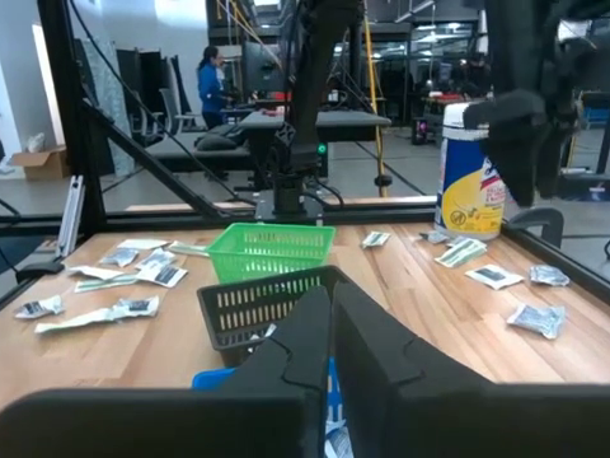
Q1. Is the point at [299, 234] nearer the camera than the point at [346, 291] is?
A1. no

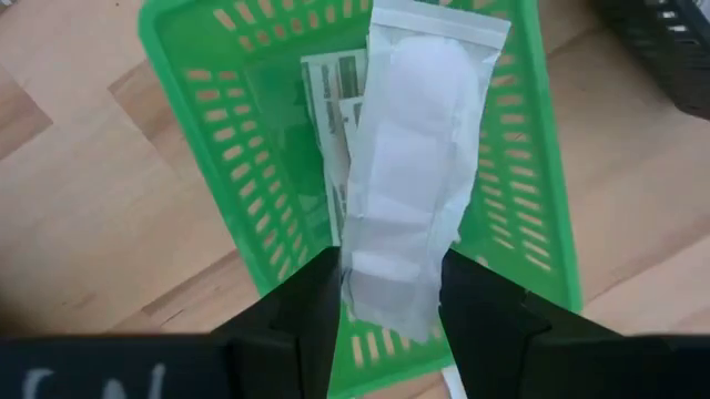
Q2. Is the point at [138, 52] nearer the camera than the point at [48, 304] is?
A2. yes

